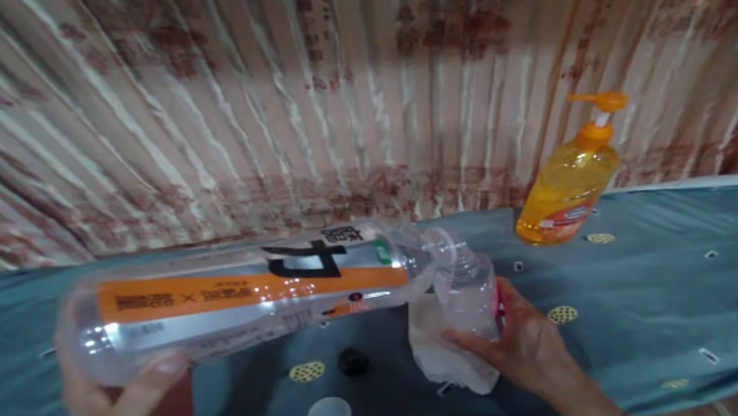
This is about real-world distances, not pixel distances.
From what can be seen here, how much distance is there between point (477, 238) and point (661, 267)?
25.7cm

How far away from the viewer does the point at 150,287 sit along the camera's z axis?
21.9 cm

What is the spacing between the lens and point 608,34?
83.0 cm

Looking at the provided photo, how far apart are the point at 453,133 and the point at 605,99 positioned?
2.036ft

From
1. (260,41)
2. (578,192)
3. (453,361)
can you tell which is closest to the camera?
(453,361)

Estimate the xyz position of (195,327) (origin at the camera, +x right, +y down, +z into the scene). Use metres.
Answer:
(-0.089, 0.084, 0.215)

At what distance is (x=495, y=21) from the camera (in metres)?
0.775

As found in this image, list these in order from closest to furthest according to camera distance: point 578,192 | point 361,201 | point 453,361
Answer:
point 453,361 → point 578,192 → point 361,201

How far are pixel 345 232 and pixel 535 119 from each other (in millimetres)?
846

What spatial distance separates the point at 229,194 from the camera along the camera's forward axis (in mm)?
1147

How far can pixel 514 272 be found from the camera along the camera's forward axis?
1.662 ft

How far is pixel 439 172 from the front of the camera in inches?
41.81

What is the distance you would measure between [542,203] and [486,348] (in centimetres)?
25.5

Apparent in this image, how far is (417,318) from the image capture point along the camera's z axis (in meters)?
0.450

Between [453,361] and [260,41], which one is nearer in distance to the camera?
[453,361]

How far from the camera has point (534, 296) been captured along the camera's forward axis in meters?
0.470

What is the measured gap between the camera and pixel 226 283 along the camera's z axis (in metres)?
0.225

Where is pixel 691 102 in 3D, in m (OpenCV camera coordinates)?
(0.822, -0.359, 0.946)

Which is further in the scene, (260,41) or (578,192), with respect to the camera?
(260,41)

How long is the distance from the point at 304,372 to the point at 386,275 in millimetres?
269

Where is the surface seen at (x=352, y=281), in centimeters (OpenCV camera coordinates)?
(-0.9, 5.9, 23.8)

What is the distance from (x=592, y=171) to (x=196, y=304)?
436mm
